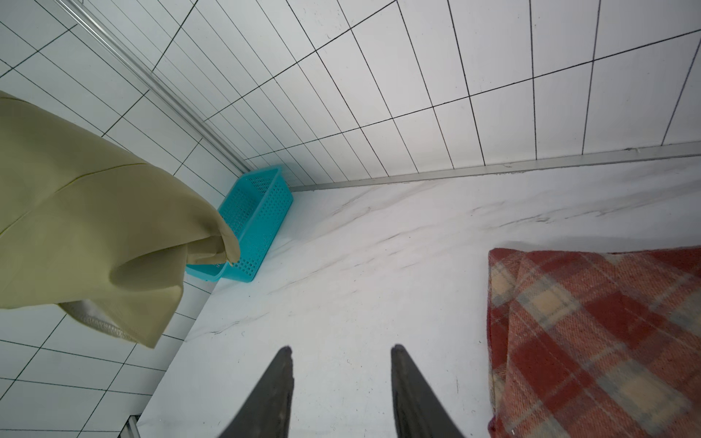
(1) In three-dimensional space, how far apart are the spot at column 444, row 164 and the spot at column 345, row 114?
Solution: roughly 0.227 metres
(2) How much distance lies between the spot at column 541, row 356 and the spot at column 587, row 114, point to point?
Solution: roughly 0.312 metres
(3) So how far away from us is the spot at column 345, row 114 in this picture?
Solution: roughly 0.511 metres
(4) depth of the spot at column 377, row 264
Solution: roughly 0.481 metres
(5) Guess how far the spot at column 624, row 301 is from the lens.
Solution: roughly 0.243 metres
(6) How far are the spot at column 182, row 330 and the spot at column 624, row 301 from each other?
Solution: roughly 0.948 metres
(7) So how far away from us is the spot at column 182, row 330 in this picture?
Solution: roughly 0.747 metres
